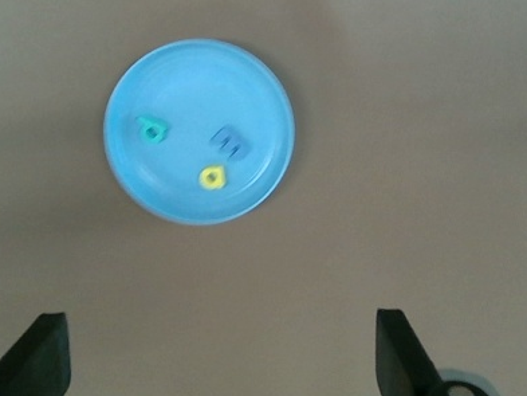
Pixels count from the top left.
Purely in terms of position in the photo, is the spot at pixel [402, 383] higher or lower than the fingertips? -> Lower.
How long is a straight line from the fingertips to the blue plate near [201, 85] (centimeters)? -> Around 41.0 cm.
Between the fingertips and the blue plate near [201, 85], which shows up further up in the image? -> The blue plate near [201, 85].
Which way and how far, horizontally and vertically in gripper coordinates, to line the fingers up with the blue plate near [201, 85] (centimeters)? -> Left 5.0 cm, then up 6.9 cm.
